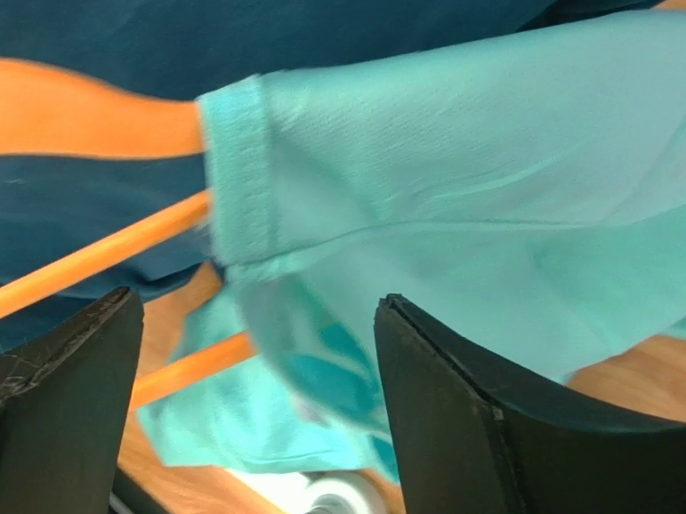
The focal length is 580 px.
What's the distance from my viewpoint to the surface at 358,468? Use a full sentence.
The surface at 358,468 lies at roughly 15.3 in from the camera.
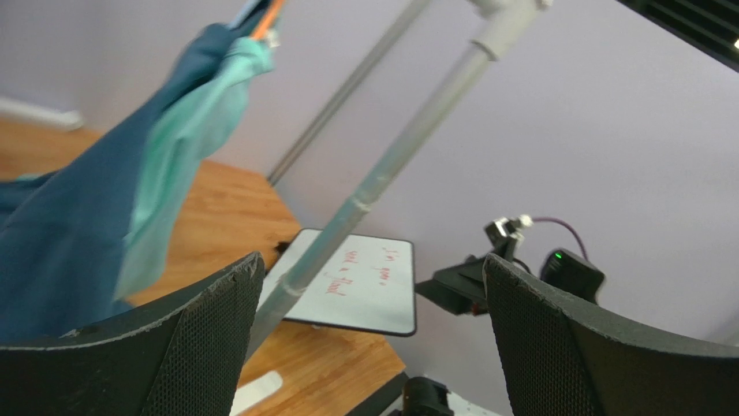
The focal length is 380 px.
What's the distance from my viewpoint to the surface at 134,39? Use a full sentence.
The surface at 134,39 lies at roughly 26.2 in from the camera.
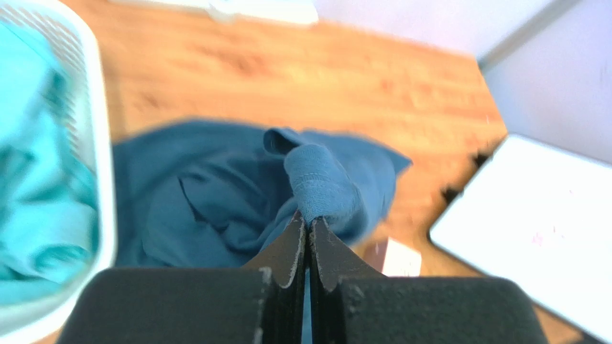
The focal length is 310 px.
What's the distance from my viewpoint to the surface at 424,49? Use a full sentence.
The surface at 424,49 lies at roughly 30.5 in from the camera.
